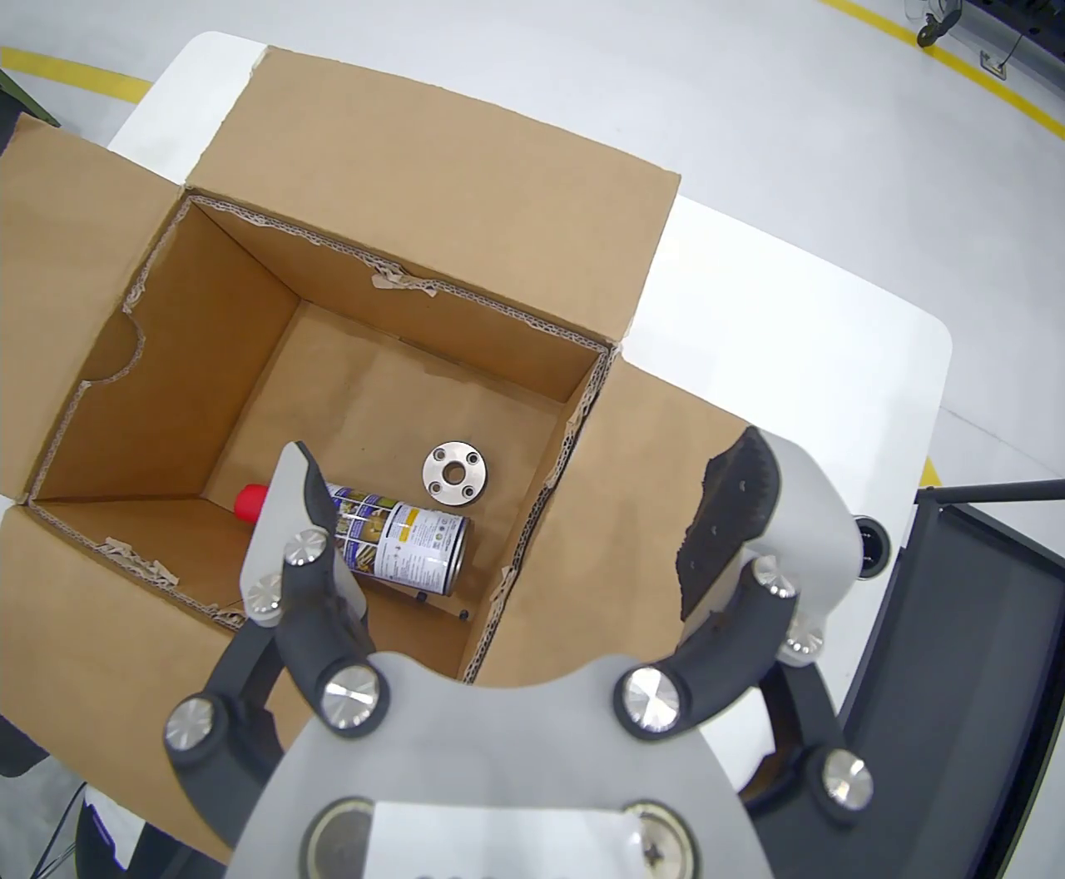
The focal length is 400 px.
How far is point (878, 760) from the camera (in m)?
0.52
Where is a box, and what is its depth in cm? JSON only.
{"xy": [378, 270], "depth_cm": 25.0}
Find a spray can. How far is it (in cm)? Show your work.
Position in the image: (393, 541)
Edge pixels: (380, 579), (400, 501)
Size in pixels = √((400 − 380)² + (579 − 501)²) = 81 px
Physical size ≈ 6.2 cm
Depth = focal length × physical size ÷ size in pixels = 400 × 6.2 ÷ 81 = 30.6 cm
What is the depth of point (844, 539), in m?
0.07
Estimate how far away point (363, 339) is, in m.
0.39
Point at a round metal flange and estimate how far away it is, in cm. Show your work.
Position in the image: (453, 471)
Edge pixels: (423, 473), (487, 473)
Size in pixels = 487 − 423 = 64 px
Physical size ≈ 5.7 cm
Depth = focal length × physical size ÷ size in pixels = 400 × 5.7 ÷ 64 = 35.6 cm
